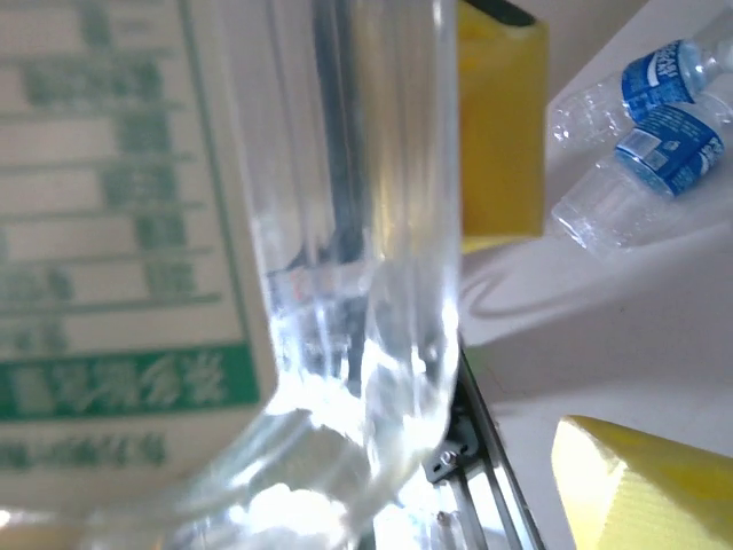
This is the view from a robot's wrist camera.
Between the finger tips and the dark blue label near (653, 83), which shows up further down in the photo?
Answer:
The finger tips are further down in the photo.
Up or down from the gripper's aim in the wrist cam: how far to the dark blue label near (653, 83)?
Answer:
Nudge it 48 mm up.
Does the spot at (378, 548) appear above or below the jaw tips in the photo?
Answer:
The spot at (378, 548) appears below the jaw tips in the photo.
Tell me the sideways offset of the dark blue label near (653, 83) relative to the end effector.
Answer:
Roughly 241 mm right for the dark blue label near (653, 83).
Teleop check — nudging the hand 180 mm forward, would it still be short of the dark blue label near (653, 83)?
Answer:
Yes.
